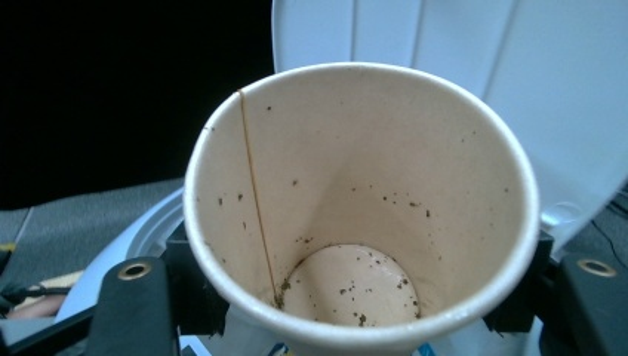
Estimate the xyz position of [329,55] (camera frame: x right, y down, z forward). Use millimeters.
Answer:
(9, -64, 170)

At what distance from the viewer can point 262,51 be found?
1260 millimetres

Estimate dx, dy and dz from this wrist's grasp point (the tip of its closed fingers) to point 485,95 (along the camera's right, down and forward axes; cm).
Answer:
(5.8, -3.8, 1.2)

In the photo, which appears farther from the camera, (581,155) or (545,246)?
(581,155)

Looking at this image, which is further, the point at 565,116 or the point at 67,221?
the point at 67,221

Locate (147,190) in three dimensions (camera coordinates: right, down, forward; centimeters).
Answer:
(-79.8, 6.2, 154.1)

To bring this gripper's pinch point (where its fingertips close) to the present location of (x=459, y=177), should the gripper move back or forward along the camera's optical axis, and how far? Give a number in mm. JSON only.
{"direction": "back", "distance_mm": 24}

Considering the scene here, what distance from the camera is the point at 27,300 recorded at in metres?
0.28

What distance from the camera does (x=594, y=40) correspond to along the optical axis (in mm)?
95

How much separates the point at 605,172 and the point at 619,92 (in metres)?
0.03

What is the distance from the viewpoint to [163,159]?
146.1 centimetres

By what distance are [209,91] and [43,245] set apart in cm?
94.8

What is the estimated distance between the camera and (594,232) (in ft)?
4.24

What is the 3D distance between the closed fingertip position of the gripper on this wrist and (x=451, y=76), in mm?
70

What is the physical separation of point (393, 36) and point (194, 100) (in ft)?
4.33

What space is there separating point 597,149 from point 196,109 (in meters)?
1.40

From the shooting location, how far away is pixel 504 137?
73 mm

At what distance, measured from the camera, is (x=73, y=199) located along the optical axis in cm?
154.9

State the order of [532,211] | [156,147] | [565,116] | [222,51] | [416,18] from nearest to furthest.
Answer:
[532,211] < [565,116] < [416,18] < [222,51] < [156,147]

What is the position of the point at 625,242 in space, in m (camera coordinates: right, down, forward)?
(1.218, 0.252, 1.249)

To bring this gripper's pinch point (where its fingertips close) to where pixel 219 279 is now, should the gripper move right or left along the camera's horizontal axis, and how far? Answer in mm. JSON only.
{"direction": "left", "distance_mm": 26}

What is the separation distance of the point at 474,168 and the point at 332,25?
4.47 inches

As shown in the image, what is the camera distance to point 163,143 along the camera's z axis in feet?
4.63

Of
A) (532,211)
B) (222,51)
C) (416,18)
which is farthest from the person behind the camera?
(222,51)

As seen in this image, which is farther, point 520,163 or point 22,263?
point 22,263

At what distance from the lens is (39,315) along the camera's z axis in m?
0.27
